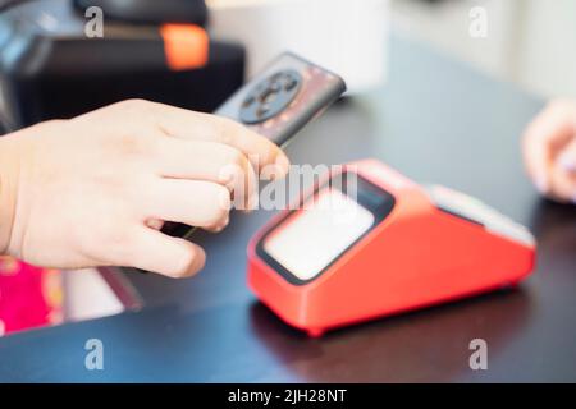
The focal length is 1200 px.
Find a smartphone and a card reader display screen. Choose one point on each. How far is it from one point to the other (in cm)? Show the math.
Smartphone: at (278, 104), depth ≈ 63.8 cm
Card reader display screen: at (324, 229), depth ≈ 68.2 cm
Difference in the image plane ≈ 7.2 cm
Depth difference = 68.2 - 63.8 = 4.4 cm
Total distance = √(difference in the image plane² + depth difference²) = √(7.2² + 4.4²) = 8.4 cm
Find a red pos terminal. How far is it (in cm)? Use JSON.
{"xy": [382, 249], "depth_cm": 67.7}
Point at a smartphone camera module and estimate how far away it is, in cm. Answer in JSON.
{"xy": [270, 96], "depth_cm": 64.7}
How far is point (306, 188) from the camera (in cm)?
69.6
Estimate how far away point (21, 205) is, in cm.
57.5
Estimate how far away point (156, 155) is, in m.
0.579
